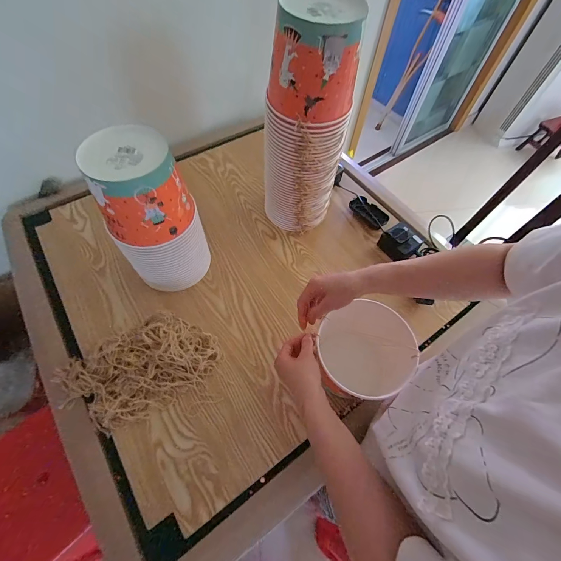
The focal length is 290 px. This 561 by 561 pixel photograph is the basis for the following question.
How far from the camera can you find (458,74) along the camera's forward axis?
6.012 feet

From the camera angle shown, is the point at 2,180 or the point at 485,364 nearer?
the point at 485,364

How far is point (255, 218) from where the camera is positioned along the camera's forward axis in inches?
29.55

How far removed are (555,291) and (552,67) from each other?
257.8cm

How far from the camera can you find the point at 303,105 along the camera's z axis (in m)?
0.469

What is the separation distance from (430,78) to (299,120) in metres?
1.919

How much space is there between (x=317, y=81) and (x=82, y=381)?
0.649 meters

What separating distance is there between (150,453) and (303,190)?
0.574 meters

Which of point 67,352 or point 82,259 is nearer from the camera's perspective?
point 67,352

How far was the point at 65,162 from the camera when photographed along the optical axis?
0.963 meters

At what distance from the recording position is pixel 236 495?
1.530 ft

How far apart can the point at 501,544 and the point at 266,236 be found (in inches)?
25.06

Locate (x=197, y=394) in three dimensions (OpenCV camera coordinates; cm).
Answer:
(-15.5, 21.3, 53.6)

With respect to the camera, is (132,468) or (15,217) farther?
(15,217)

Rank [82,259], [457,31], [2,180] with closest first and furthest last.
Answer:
[82,259]
[2,180]
[457,31]

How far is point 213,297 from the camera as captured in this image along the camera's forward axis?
64.1cm

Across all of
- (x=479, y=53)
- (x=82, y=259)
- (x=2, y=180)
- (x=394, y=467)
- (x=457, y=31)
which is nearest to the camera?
(x=394, y=467)

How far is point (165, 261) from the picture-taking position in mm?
615

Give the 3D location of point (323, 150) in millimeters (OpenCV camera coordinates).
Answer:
(82, -245, 542)

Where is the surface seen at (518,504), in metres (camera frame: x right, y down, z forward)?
(0.148, 0.140, 0.179)

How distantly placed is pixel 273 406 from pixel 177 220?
1.250 feet

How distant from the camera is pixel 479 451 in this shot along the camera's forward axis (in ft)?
0.733

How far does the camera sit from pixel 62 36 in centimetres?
73.6
